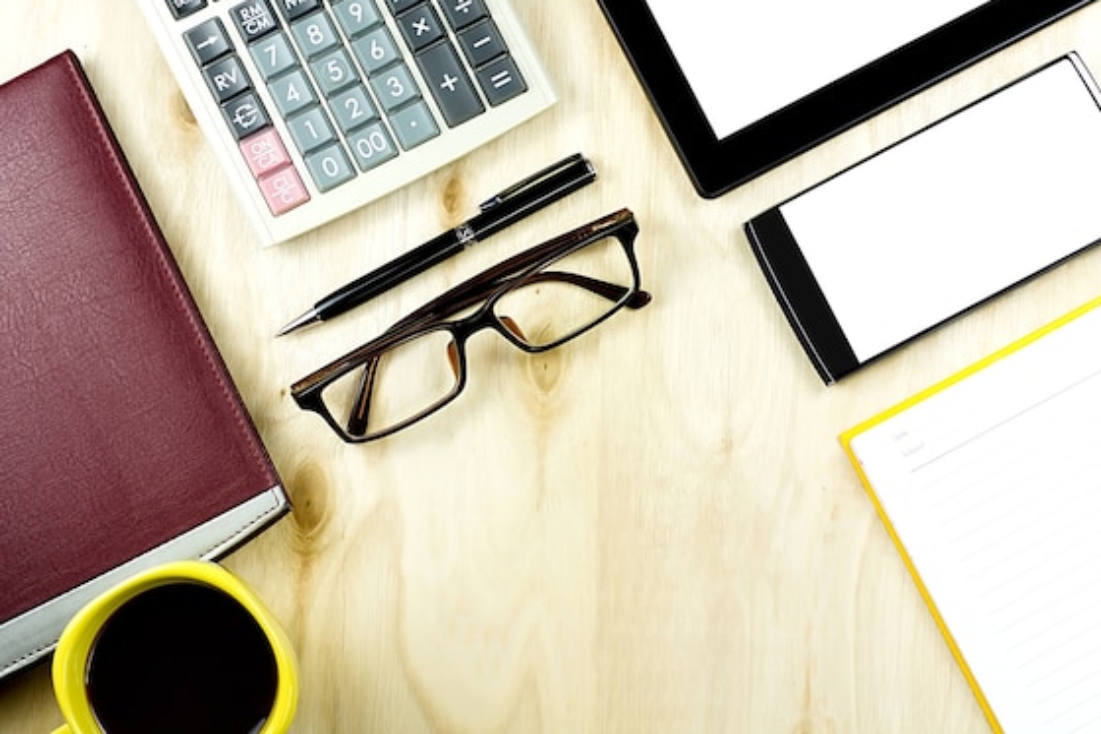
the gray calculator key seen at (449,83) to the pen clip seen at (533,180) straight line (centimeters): 5
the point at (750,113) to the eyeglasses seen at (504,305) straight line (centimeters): 12
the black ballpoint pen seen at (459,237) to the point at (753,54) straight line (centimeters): 13
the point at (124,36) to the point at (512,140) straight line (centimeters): 16
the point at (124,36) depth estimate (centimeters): 74
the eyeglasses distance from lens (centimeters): 74
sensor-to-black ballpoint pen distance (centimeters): 73
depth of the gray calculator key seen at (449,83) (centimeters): 71
